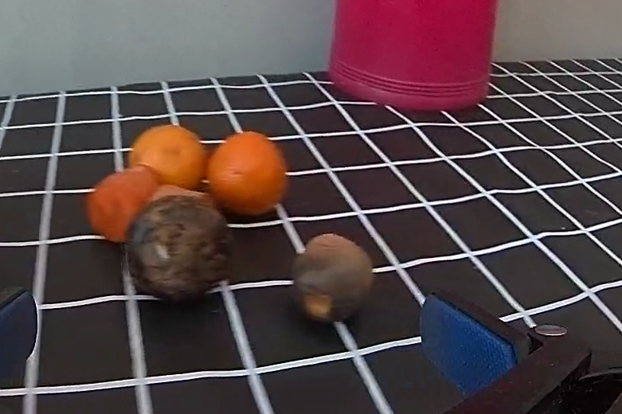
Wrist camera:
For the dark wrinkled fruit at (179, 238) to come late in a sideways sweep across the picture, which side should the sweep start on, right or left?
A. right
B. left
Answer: A
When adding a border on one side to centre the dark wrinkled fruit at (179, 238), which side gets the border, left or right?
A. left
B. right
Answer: A
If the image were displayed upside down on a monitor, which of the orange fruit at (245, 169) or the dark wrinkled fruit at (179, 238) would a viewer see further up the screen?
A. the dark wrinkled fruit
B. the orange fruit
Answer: A
